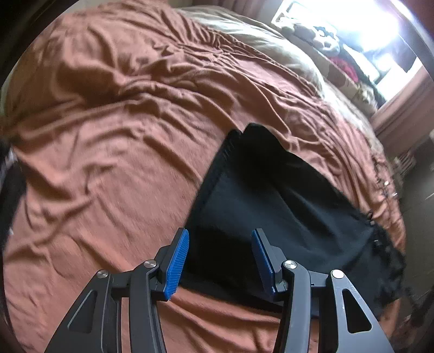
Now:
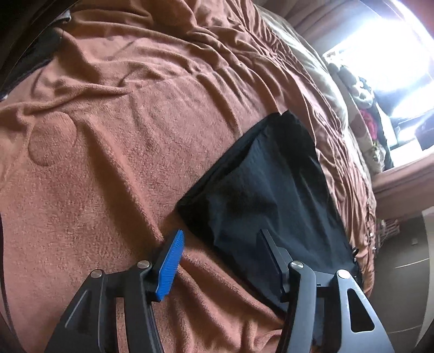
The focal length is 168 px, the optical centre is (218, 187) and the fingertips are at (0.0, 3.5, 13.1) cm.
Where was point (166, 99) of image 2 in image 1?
[125, 186]
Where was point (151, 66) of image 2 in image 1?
[101, 159]
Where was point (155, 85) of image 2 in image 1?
[112, 175]
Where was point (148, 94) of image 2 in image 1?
[110, 188]
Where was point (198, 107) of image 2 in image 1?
[154, 176]
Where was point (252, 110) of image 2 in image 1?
[208, 141]
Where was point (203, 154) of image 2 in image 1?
[171, 221]
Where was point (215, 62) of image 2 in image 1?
[156, 108]
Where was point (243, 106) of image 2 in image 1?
[197, 143]
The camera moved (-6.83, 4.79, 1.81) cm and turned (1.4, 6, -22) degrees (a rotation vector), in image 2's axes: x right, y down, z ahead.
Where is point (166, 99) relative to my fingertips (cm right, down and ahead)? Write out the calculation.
In image 1: (125, 186)
Lens distortion: too large to triangulate
Depth ~ 15.0 cm
Right of the camera ~ -5.4 cm
Down from the camera ~ -9.1 cm
Offset = (right, down, depth) - fingertips = (-5.4, -9.1, 15.0) - (0.0, 3.5, 13.1) = (-5.4, -12.6, 1.9) cm
Between the fingers? no
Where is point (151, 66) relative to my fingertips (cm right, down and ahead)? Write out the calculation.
In image 1: (101, 159)
Lens distortion: too large to triangulate
Depth ~ 14.3 cm
Right of the camera ~ -7.7 cm
Down from the camera ~ -13.7 cm
Offset = (right, down, depth) - fingertips = (-7.7, -13.7, 14.3) - (0.0, 3.5, 13.1) = (-7.7, -17.2, 1.2) cm
Between the fingers? no
